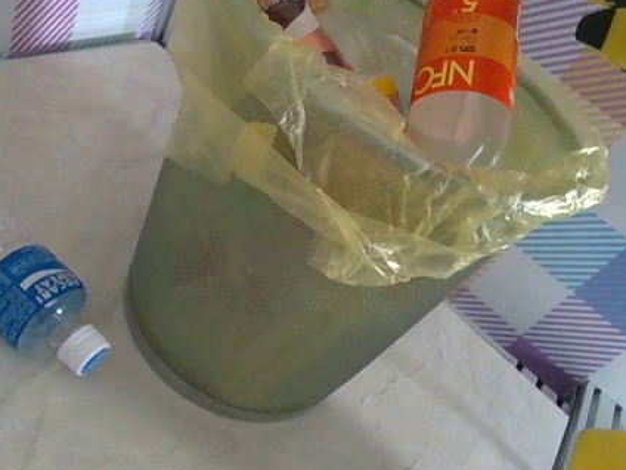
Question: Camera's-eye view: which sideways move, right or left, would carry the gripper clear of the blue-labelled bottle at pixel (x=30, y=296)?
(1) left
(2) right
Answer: (2) right

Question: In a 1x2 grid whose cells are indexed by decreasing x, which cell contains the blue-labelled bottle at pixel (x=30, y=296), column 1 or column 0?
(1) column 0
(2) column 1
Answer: (2) column 1

